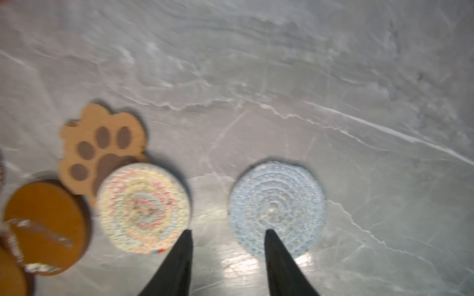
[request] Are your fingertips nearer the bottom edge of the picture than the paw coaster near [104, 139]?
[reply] Yes.
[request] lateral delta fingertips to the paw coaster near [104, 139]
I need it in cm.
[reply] 14.8 cm left, more or less.
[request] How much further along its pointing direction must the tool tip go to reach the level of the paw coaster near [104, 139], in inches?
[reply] About 4.6 in along the axis.
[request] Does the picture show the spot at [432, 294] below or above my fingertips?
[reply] In the picture, the spot at [432, 294] is below the fingertips.
